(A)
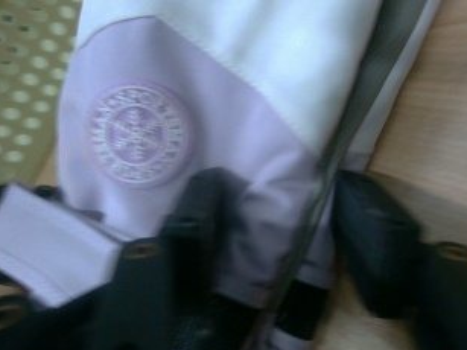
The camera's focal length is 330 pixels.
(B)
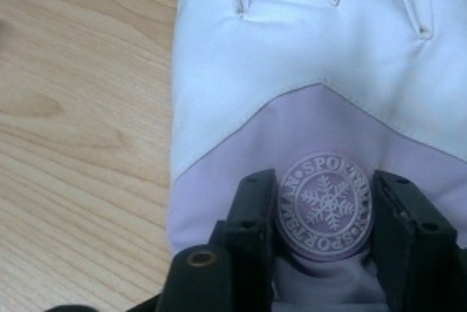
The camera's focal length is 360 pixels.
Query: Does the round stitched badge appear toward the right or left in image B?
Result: Right.
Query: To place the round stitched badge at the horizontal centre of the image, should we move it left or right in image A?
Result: Right.
